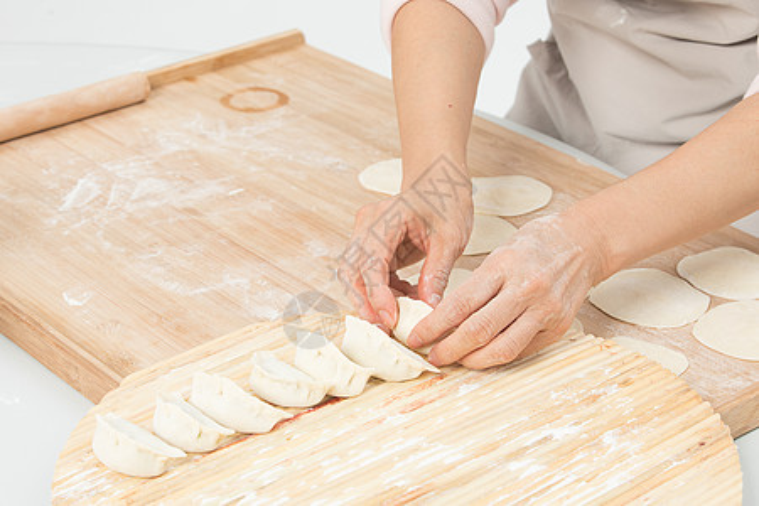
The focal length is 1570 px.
1. So how long's the round dough wrapper at pixel (650,299) (centimetres)? No need to be exact. Format: JSON
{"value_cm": 9}
2. How far is the dumpling at pixel (233,405) away from the round dough wrapper at pixel (650,299) (centimetres)? No need to be exact. Format: JSON
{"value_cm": 37}
3. The round dough wrapper at pixel (650,299) and the dumpling at pixel (233,405): which one is nearer to the camera? Format: JSON
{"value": "dumpling"}
